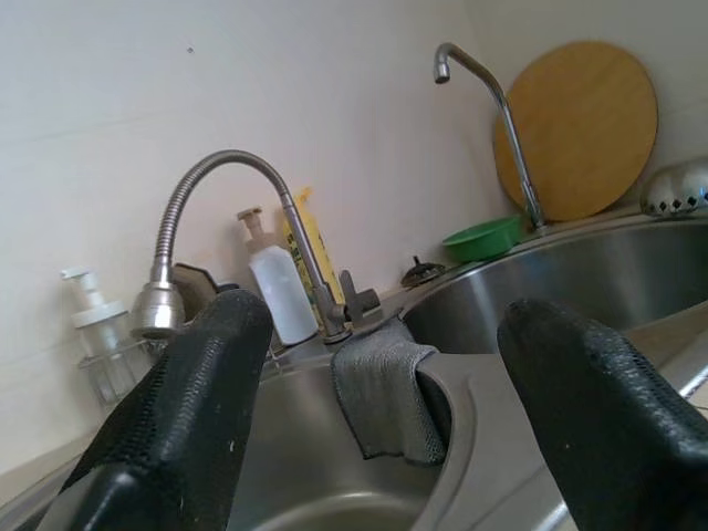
A string stretched from the spot at x=584, y=346 to the spot at x=290, y=386 would measure 46.2cm.
Measured point to point, the spot at x=64, y=344 and the spot at x=197, y=360 are 53.3cm apart.
The real-world distance between the spot at x=259, y=292 and the spot at x=43, y=422 is approximately 27.2cm.
